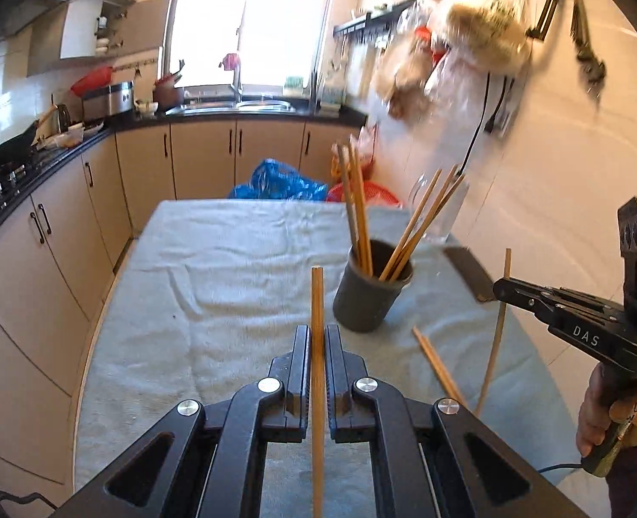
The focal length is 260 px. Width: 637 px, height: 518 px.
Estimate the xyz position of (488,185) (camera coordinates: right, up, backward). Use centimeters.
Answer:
(47.8, 20.9, -60.7)

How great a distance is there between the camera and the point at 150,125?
3.473 ft

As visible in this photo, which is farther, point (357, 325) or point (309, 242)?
point (309, 242)

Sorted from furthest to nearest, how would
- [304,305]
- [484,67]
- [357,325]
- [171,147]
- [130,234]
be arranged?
[130,234] → [171,147] → [484,67] → [304,305] → [357,325]

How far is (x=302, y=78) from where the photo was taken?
5.141 feet

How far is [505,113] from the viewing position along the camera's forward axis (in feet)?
1.60

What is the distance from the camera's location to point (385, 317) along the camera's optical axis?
1.215ft

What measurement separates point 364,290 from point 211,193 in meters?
1.37

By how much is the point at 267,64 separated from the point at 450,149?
150.5 centimetres

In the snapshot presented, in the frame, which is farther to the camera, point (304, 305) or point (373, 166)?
point (373, 166)

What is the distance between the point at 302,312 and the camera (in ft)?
1.16

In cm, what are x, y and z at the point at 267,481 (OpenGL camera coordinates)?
(-4.8, -20.9, -17.7)

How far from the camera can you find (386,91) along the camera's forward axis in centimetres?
90.5

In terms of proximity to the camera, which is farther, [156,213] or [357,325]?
[156,213]

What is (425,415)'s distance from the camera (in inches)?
2.40

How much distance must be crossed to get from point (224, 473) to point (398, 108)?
118.5 centimetres

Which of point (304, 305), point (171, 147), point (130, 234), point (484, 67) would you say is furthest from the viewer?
point (130, 234)

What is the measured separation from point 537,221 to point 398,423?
0.66m

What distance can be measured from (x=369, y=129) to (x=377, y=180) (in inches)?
12.05

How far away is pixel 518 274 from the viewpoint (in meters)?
0.52

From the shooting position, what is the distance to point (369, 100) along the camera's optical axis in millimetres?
1259

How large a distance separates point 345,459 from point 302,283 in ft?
0.84

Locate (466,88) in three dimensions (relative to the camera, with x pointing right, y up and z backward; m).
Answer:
(0.428, 0.496, -0.552)
